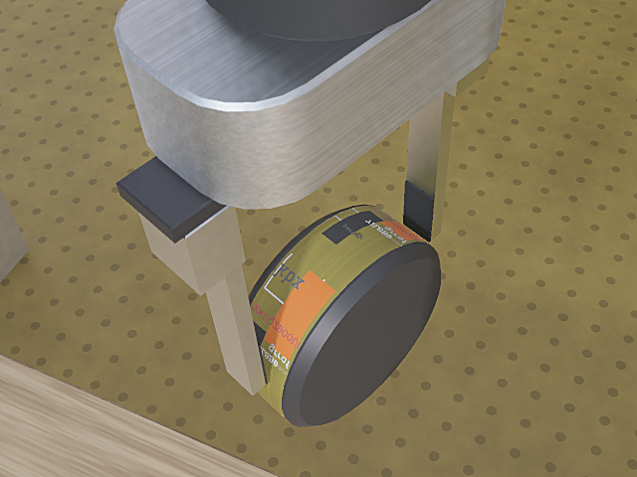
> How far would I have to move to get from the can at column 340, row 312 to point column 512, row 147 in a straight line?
I get 141.2cm.
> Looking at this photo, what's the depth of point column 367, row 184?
Looks like 159.1cm.
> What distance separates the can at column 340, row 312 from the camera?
It's 28.8cm away.
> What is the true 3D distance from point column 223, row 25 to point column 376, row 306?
The distance is about 13.7cm.
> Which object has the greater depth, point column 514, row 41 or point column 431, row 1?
Point column 514, row 41 is further away.
